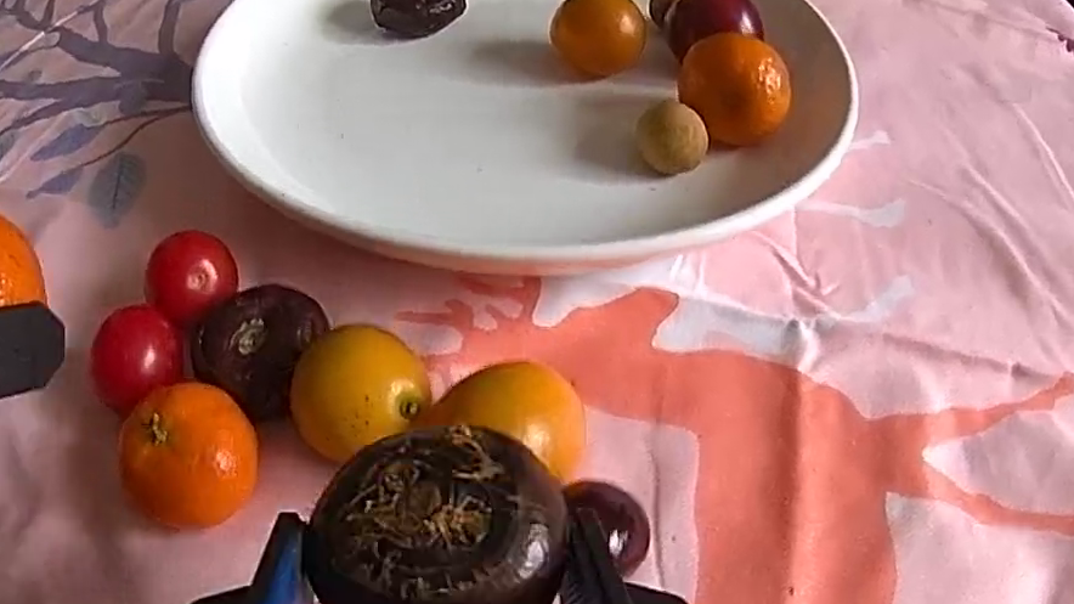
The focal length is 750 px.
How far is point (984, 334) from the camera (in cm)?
19.7
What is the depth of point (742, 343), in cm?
20.8
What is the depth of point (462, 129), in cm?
27.0
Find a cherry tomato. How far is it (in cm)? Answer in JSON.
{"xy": [192, 277], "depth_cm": 21.3}
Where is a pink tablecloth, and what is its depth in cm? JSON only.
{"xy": [1000, 524], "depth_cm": 16.1}
